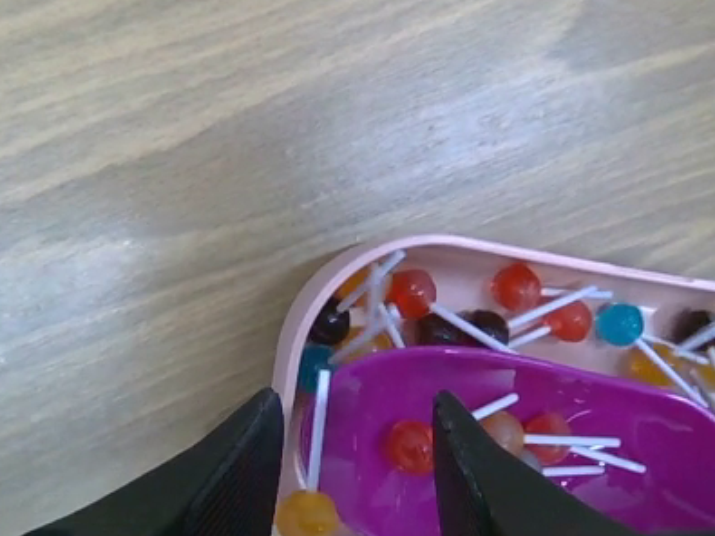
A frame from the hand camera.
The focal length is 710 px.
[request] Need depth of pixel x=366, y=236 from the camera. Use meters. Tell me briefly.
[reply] Pixel x=366, y=236 appears at a camera distance of 0.22 meters.
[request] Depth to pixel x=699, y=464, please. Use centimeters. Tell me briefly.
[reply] Along the camera's viewing axis, pixel x=699, y=464 is 18 centimeters out.
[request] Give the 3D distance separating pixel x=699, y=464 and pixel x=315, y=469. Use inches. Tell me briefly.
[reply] The direct distance between pixel x=699, y=464 and pixel x=315, y=469 works out to 4 inches.
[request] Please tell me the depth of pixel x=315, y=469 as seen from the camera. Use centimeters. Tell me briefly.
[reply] Relative to the camera, pixel x=315, y=469 sits at a depth of 17 centimeters.
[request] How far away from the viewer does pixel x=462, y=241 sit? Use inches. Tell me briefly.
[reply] The camera sees pixel x=462, y=241 at a depth of 7 inches.
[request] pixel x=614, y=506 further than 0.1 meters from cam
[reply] yep
